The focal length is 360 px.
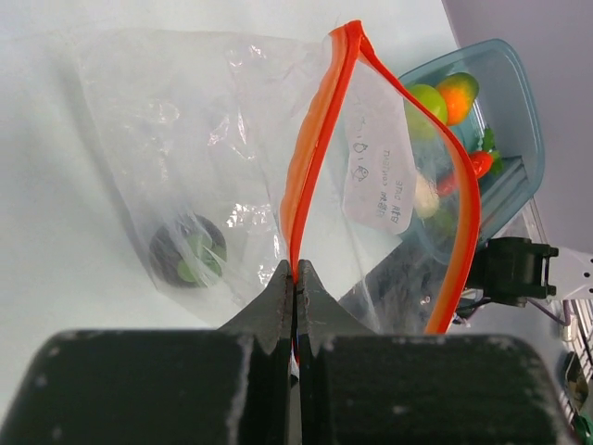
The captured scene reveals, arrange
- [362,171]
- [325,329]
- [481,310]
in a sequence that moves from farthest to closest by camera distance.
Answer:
[481,310] → [362,171] → [325,329]

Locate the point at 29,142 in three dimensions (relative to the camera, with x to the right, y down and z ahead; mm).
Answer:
(-210, -58, 285)

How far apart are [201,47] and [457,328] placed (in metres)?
0.540

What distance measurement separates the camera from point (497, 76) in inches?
22.58

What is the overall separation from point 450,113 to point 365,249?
226 millimetres

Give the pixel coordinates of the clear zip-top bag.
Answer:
(315, 158)

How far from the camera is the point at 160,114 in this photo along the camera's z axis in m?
0.347

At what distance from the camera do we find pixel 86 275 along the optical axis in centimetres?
30.2

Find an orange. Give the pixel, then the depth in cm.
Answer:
(459, 88), 51.4 cm

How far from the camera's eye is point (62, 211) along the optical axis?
0.295 metres

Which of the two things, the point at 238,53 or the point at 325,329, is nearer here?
the point at 325,329

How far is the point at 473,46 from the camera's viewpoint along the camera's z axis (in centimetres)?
50.9

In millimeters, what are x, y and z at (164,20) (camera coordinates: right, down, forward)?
(-127, -187, 348)

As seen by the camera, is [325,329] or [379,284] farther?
[379,284]

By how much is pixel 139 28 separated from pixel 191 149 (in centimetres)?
11.7

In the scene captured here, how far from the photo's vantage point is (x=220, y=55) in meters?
0.383

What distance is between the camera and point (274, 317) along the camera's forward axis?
0.291ft

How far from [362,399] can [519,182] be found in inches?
27.73

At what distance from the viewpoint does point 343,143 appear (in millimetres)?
457
